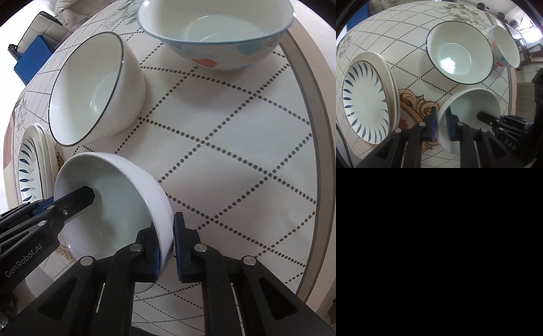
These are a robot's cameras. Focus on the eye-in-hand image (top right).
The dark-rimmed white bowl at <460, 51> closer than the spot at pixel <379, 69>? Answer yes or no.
no

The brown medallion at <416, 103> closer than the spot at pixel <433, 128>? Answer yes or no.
no

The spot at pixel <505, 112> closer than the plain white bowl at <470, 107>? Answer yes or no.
no

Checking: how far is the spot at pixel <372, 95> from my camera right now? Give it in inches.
That's 4.5 inches.

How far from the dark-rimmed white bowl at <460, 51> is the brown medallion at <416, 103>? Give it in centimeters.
About 14.4 centimeters.

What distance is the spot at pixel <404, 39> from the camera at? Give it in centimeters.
About 14.4 centimeters from the camera.

